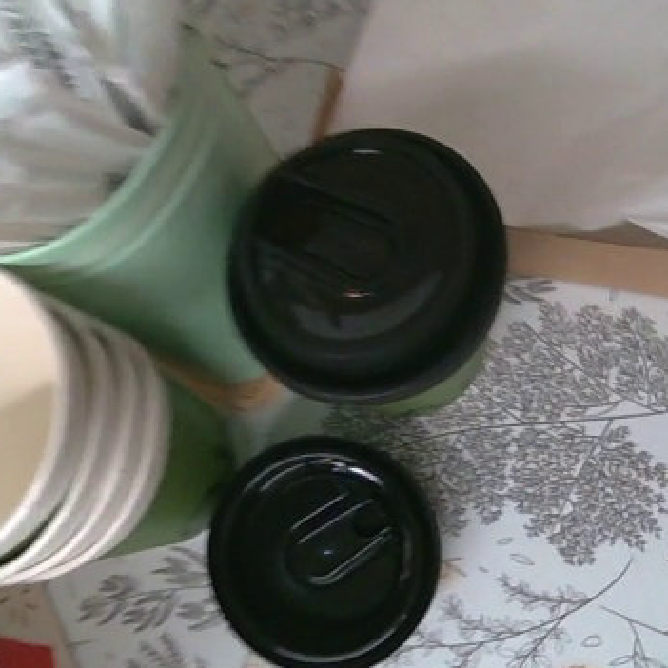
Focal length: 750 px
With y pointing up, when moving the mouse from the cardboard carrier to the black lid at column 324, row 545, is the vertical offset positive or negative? negative
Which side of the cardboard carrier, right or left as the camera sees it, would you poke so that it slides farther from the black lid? left
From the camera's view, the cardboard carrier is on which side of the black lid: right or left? right
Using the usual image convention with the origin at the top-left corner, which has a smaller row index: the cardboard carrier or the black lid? the cardboard carrier
